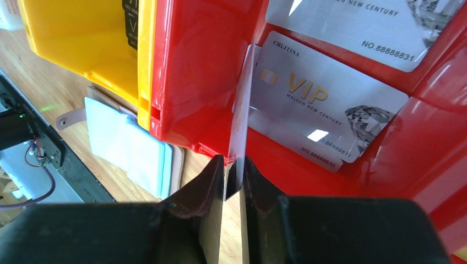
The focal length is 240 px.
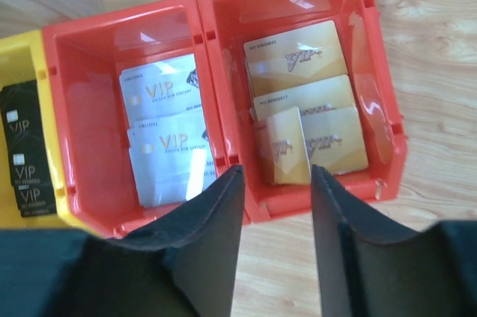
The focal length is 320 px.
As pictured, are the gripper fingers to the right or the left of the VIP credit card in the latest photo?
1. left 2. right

2. right

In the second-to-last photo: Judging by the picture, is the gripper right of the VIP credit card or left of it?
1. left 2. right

1. left

